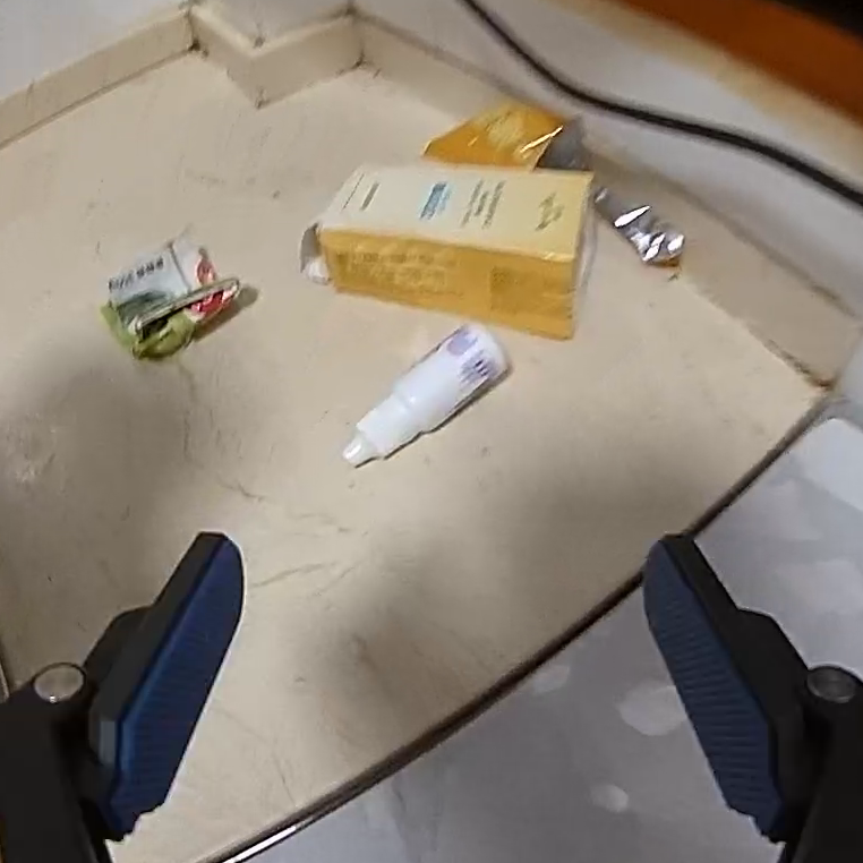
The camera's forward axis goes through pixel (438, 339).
**Estimate the offset from the camera to the small white tube in m, expressed along x forward, y right, z up.**
(0.264, 0.010, -0.001)

